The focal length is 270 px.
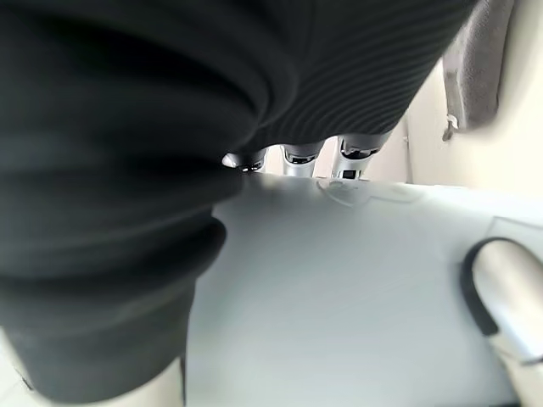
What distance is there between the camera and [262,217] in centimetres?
9.3

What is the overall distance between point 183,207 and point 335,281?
0.155 feet

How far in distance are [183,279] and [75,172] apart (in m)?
0.03

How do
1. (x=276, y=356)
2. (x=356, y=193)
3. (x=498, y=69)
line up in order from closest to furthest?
1. (x=276, y=356)
2. (x=356, y=193)
3. (x=498, y=69)

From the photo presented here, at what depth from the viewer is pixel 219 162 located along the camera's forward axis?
71 mm

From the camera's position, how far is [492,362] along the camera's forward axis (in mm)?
59

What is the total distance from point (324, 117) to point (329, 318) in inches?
2.25

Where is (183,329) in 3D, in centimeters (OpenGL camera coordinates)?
(-2.0, -3.0, -7.2)

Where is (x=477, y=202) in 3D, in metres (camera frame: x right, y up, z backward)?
(0.064, 0.004, -0.079)

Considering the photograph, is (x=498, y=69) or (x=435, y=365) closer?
(x=435, y=365)

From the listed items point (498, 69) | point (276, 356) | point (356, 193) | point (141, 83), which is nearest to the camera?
point (141, 83)

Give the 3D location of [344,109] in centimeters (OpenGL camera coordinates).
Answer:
(2.4, 3.1, -7.7)

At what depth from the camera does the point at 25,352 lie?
0.06 metres

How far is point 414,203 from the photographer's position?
0.271 feet

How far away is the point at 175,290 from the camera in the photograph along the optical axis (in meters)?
0.07

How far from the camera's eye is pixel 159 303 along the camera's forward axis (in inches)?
2.54

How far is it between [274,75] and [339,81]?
0.02 meters

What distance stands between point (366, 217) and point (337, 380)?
0.05 metres

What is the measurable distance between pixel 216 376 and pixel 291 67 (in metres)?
0.08

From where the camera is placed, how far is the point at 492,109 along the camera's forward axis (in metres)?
0.45

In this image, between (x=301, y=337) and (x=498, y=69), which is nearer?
(x=301, y=337)

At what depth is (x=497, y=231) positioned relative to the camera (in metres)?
0.07
